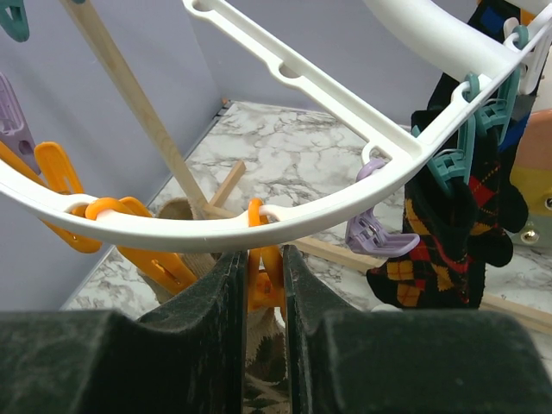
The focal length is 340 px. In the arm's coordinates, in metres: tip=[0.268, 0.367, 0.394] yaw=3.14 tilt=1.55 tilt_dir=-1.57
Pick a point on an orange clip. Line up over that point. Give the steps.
Orange clip: at (161, 266)
Where the gripper would land: (265, 253)
Offset right in the picture: about -0.047 m
Offset up in the picture: about -0.003 m
Picture right, in the arm's axes = (cos(yaw), sin(yaw)) = (cos(3.14), sin(3.14)) = (-1.000, 0.002)
Picture up, in the arm's axes = (-sin(yaw), cos(yaw)) = (-0.002, -1.000)
Move = offset right * picture right + offset up * picture up = -0.047 * (-1.000, 0.002) + (-0.003) * (-0.002, -1.000) = (0.047, 0.003) m
Target = tip + move = (0.268, 0.367) + (0.047, 0.003) = (0.315, 0.370) m
Distance to move = sqrt(0.047^2 + 0.003^2) = 0.047 m
Lined up to begin with (within 0.02 m)? 0.047 >= 0.02, so no
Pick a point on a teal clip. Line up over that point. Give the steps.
Teal clip: at (14, 23)
Where the gripper would land: (265, 253)
Offset right in the picture: about -0.166 m
Offset up in the picture: about 0.169 m
Picture right, in the arm's axes = (cos(yaw), sin(yaw)) = (cos(3.14), sin(3.14)) = (-1.000, 0.002)
Picture up, in the arm's axes = (-sin(yaw), cos(yaw)) = (-0.002, -1.000)
Move = offset right * picture right + offset up * picture up = -0.166 * (-1.000, 0.002) + 0.169 * (-0.002, -1.000) = (0.166, -0.169) m
Target = tip + move = (0.268, 0.367) + (0.166, -0.169) = (0.434, 0.198) m
Distance to move = sqrt(0.166^2 + (-0.169)^2) = 0.237 m
Lined up to begin with (within 0.02 m)? 0.237 >= 0.02, so no
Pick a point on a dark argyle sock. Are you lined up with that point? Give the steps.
Dark argyle sock: at (426, 278)
Where the gripper would land: (265, 253)
Offset right in the picture: about 0.112 m
Offset up in the picture: about 0.076 m (as if seen from straight overhead; perspective puts the point's pixel below the landing spot)
Picture right, in the arm's axes = (cos(yaw), sin(yaw)) = (cos(3.14), sin(3.14)) = (-1.000, 0.002)
Picture up, in the arm's axes = (-sin(yaw), cos(yaw)) = (-0.002, -1.000)
Move = offset right * picture right + offset up * picture up = 0.112 * (-1.000, 0.002) + 0.076 * (-0.002, -1.000) = (-0.112, -0.076) m
Target = tip + move = (0.268, 0.367) + (-0.112, -0.076) = (0.156, 0.291) m
Distance to move = sqrt((-0.112)^2 + (-0.076)^2) = 0.135 m
Lined up (within 0.02 m)? 0.135 >= 0.02, so no
